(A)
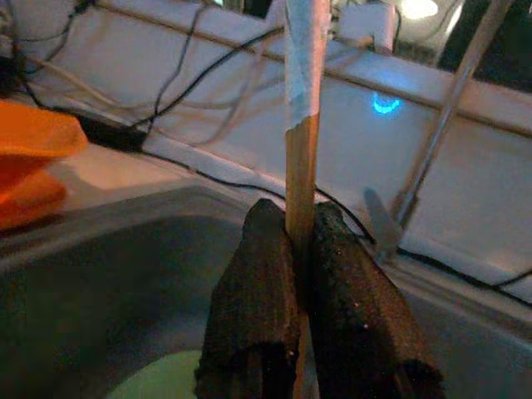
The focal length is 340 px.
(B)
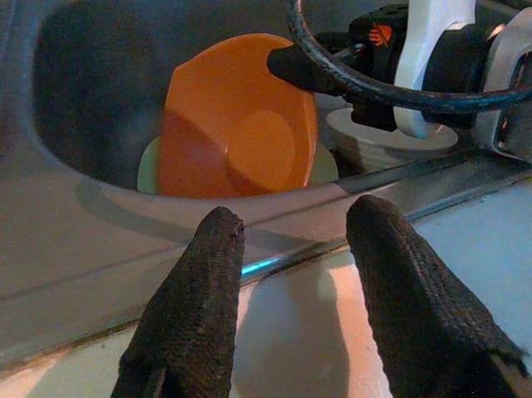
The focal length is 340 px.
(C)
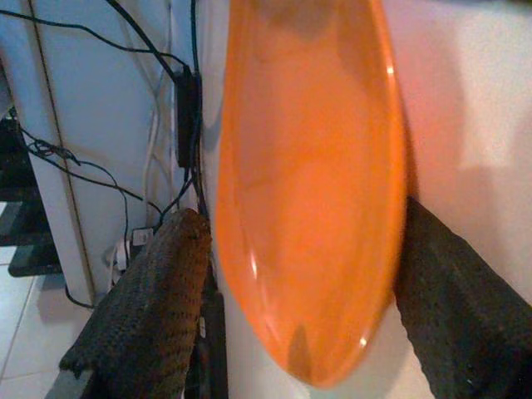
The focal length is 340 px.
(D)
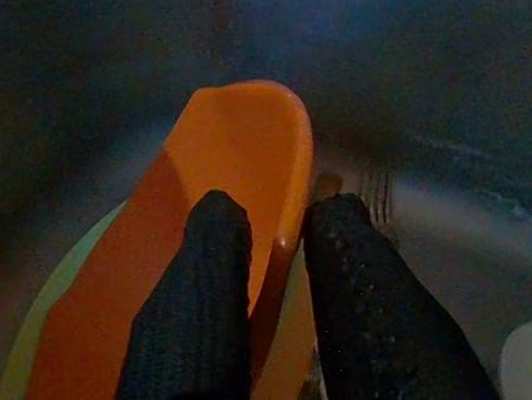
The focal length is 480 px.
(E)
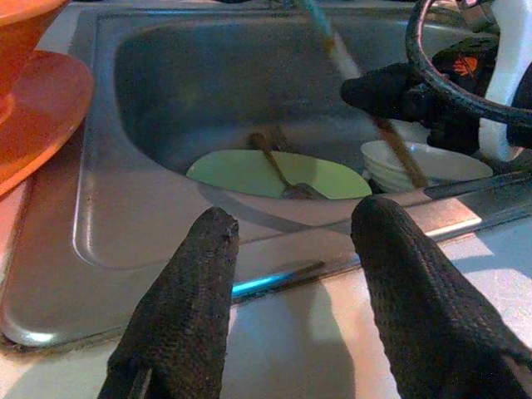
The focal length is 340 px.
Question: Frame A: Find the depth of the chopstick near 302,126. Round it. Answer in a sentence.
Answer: Seen from the camera, the chopstick near 302,126 lies at a depth of 8 cm.

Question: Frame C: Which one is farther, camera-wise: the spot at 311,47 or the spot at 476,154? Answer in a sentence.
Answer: Given the spot at 311,47 and the spot at 476,154, the farther one from the lens is the spot at 311,47.

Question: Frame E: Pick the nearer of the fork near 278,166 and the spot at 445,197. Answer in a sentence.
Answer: Of the spot at 445,197 and the fork near 278,166, the one nearer the lens is the spot at 445,197.

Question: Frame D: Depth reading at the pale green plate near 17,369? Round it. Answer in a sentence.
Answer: The z-distance from the camera to the pale green plate near 17,369 is 23 cm.

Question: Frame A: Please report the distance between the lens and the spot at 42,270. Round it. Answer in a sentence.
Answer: The estimated depth of the spot at 42,270 from the camera is 22 cm.

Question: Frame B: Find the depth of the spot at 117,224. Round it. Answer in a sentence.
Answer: The camera's distance to the spot at 117,224 comes out to 13 cm.

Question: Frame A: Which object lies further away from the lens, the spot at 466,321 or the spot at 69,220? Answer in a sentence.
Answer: Between the spot at 69,220 and the spot at 466,321, the one that lies farther from the camera is the spot at 466,321.

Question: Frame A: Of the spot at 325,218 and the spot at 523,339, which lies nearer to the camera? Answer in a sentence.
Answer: Measured from the camera, the closer of the spot at 325,218 and the spot at 523,339 is the spot at 325,218.

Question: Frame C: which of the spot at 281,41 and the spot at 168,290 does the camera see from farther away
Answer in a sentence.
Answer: Depth comparison of the spot at 281,41 and the spot at 168,290: the farther is the spot at 281,41.

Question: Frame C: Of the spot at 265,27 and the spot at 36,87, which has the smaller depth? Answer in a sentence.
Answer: Of the spot at 265,27 and the spot at 36,87, nearest the camera position is the spot at 265,27.

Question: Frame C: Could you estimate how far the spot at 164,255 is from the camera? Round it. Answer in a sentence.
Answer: From where the picture was taken, the spot at 164,255 is about 8 cm away.

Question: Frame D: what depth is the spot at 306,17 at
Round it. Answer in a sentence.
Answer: Measured from the camera, the spot at 306,17 is 29 cm away.

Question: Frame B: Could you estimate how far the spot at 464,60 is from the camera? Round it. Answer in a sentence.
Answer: The camera's distance to the spot at 464,60 comes out to 14 cm.

